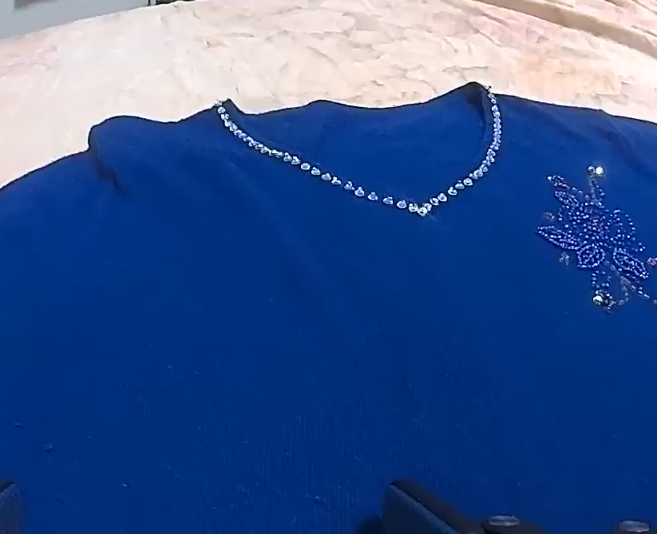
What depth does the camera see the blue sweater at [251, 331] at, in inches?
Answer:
8.1 inches
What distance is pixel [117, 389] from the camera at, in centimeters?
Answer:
18.5 centimeters
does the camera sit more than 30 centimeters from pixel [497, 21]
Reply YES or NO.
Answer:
YES
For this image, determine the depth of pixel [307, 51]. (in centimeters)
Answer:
47.3 centimeters
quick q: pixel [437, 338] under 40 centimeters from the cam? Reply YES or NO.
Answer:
YES
